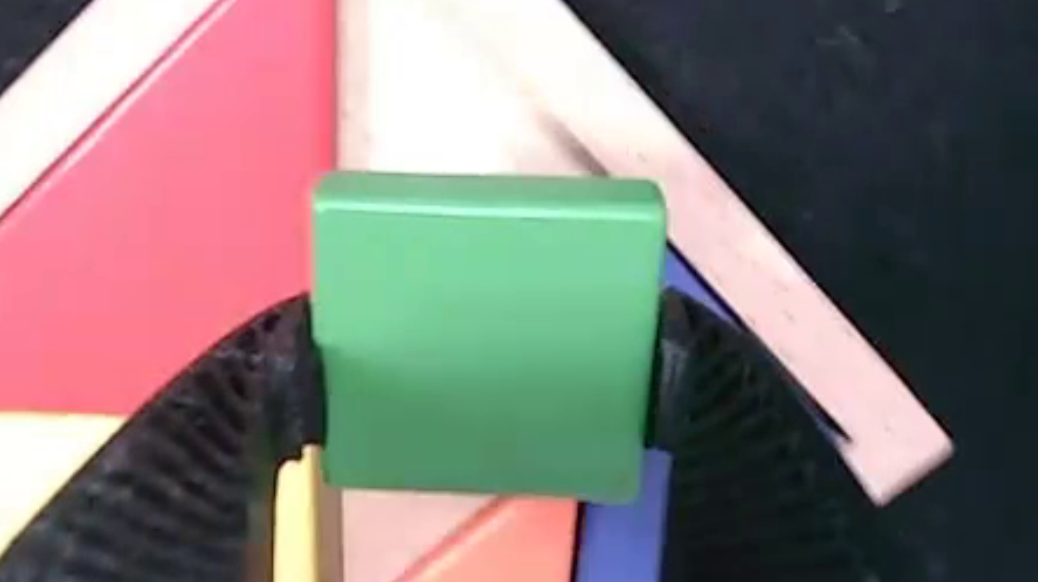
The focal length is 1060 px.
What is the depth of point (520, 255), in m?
0.12
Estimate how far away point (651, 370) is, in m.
0.12
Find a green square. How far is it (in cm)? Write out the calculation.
Position in the image: (482, 302)
Edge pixels: (313, 333), (652, 341)
Span in the image = √((652 - 313)² + (341 - 333)²) = 339 px
Real span ≈ 3.9 cm
Distance from the camera = focal length · real span / span in the image = 1060 · 3.9 / 339 = 12.2 cm
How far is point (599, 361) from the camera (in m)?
0.12
